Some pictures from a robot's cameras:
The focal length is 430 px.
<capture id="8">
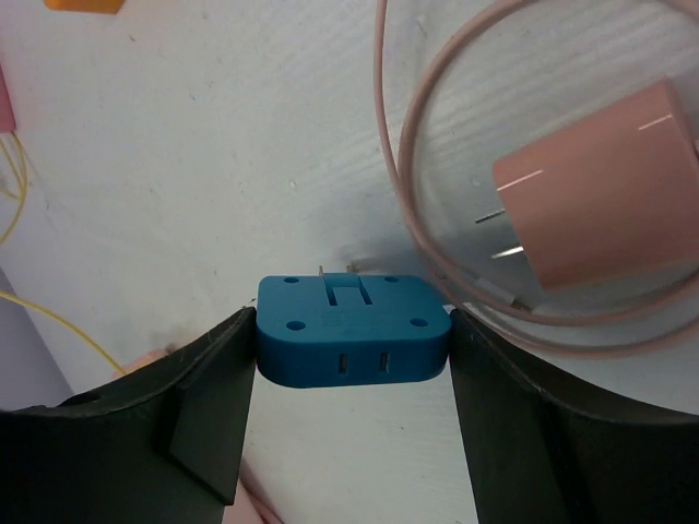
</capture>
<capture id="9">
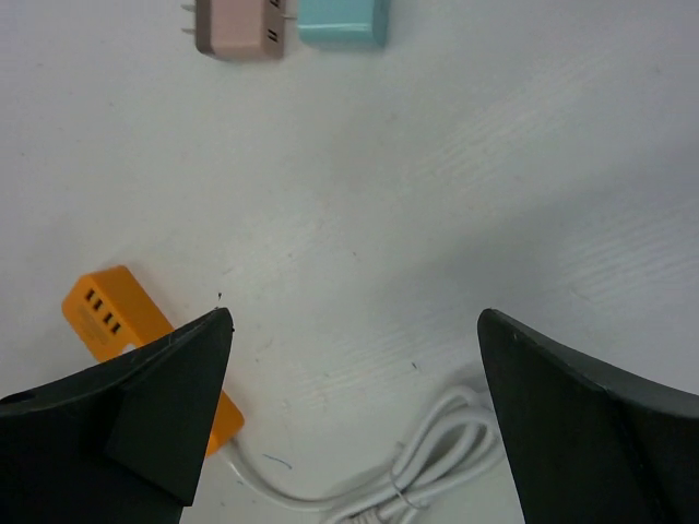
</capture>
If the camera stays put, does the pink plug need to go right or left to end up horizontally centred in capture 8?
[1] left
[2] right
[1] left
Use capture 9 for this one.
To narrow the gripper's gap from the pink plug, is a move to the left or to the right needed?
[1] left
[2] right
[1] left
